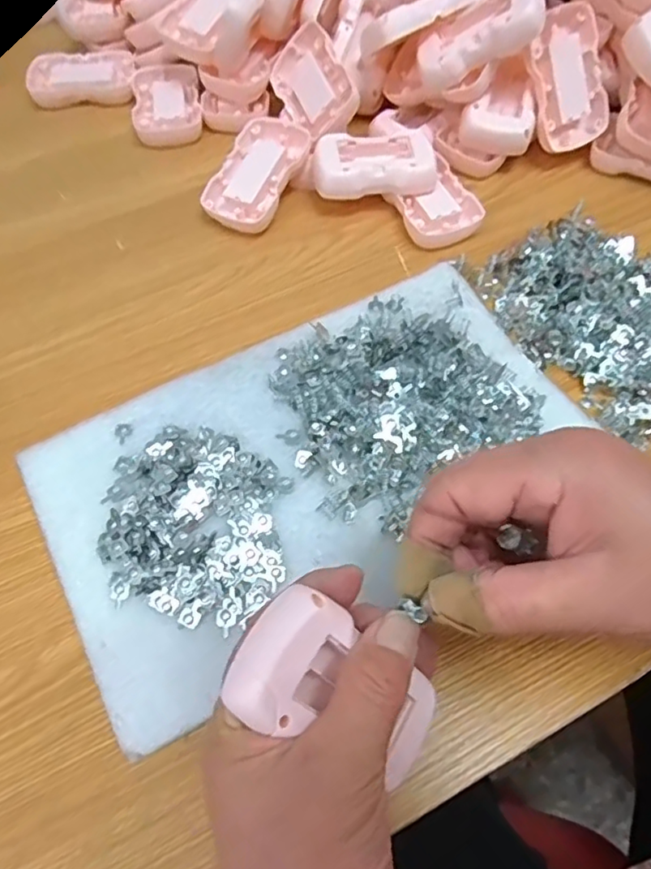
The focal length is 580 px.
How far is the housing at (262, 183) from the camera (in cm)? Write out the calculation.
Edge pixels: (286, 119), (224, 227)
Physical size: about 9.1 cm
Apparent size = sqrt((286 - 224)^2 + (227 - 119)^2) = 125 px
Distance from the camera = focal length * physical size / apparent size = 580 * 9.1 / 125 = 42.2 cm
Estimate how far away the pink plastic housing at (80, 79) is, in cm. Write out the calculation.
Edge pixels: (25, 79), (134, 73)
Physical size: about 9.4 cm
Apparent size = sqrt((134 - 25)^2 + (79 - 73)^2) = 109 px
Distance from the camera = focal length * physical size / apparent size = 580 * 9.4 / 109 = 50.0 cm
